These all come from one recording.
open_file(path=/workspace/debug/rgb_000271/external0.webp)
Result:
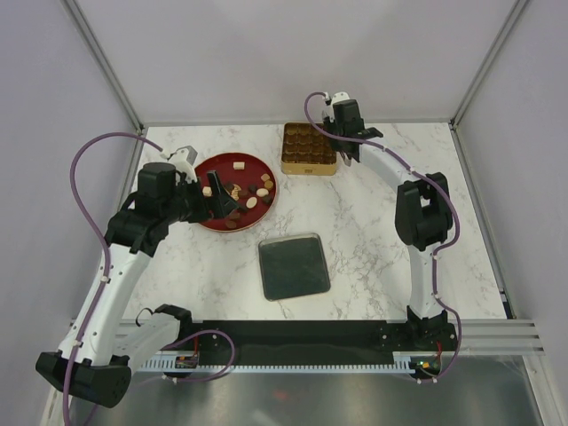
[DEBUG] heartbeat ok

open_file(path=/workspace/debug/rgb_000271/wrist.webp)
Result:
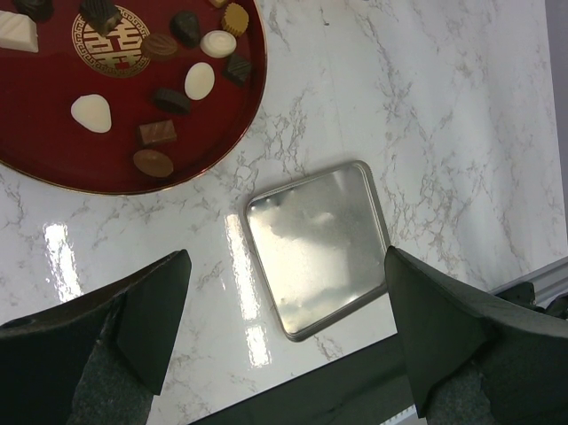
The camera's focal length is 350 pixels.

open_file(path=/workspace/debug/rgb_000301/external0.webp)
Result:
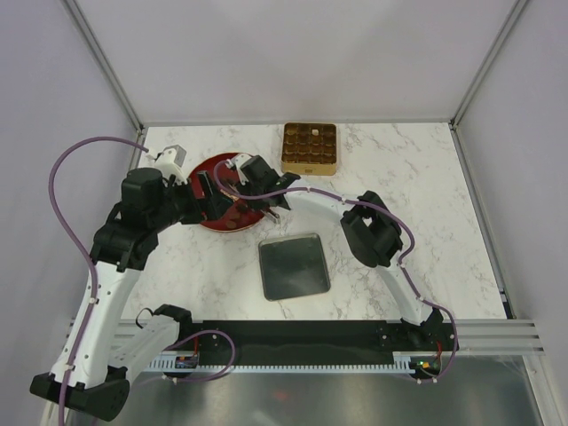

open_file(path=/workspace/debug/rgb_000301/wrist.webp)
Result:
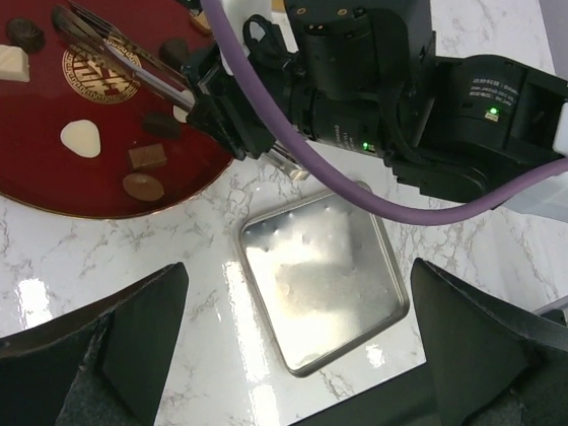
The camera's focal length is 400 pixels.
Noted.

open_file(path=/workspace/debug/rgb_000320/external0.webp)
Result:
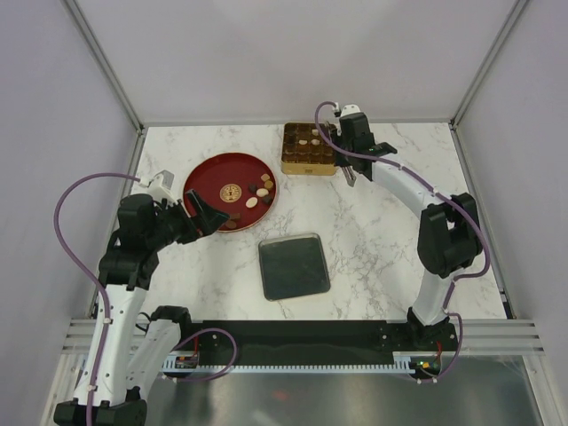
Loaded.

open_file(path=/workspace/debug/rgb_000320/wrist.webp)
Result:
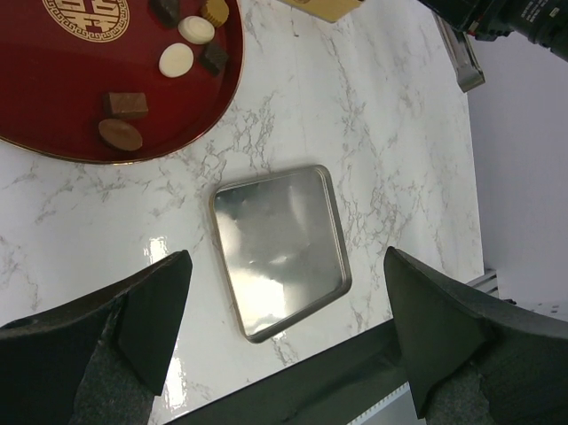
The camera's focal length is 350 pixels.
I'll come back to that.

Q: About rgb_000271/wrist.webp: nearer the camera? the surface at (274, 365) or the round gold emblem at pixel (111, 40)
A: round gold emblem at pixel (111, 40)
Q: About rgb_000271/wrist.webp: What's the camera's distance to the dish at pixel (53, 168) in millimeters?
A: 312
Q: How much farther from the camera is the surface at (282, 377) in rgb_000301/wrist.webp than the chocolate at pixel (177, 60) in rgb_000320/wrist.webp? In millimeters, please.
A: 92
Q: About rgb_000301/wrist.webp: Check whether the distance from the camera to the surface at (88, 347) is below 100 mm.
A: yes
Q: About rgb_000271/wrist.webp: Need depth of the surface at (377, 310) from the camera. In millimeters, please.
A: 484
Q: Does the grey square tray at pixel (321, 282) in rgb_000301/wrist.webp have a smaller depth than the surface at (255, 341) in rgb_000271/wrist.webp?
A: no
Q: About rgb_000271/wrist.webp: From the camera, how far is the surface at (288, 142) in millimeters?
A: 421
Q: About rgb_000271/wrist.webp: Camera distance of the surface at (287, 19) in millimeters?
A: 419
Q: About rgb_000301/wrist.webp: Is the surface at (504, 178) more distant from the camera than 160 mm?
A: yes
